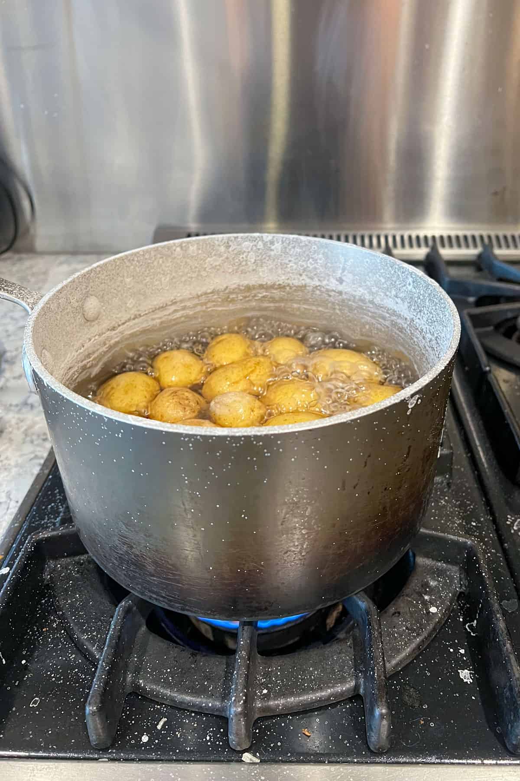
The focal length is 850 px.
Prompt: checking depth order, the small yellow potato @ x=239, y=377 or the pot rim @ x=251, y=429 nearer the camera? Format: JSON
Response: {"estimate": "pot rim"}

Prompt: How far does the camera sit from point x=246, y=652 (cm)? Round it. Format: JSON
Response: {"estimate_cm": 42}

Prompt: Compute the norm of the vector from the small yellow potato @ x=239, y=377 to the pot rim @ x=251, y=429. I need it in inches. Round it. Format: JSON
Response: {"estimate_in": 6}

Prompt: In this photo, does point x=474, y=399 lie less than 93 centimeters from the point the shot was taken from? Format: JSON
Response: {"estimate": true}

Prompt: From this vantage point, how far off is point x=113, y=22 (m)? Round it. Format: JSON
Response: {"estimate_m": 0.72}

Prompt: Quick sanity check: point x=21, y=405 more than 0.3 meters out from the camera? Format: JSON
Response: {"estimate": true}

